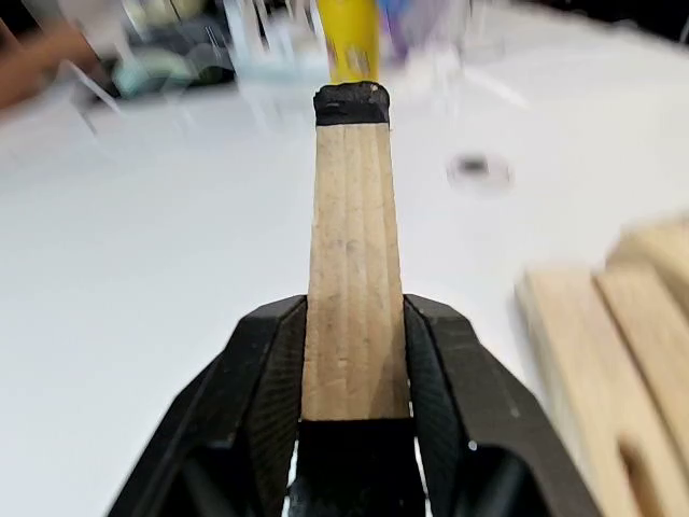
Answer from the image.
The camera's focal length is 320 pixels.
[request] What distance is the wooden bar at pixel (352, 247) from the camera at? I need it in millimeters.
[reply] 103mm.
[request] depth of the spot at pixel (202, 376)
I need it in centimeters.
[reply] 6.1cm.
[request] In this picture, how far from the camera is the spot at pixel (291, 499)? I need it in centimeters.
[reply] 7.3cm.
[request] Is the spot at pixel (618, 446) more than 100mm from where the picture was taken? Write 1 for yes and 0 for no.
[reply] 1
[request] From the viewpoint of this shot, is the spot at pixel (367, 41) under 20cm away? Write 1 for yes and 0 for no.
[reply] 0
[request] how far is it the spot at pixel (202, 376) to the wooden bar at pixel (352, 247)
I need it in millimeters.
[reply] 58mm.
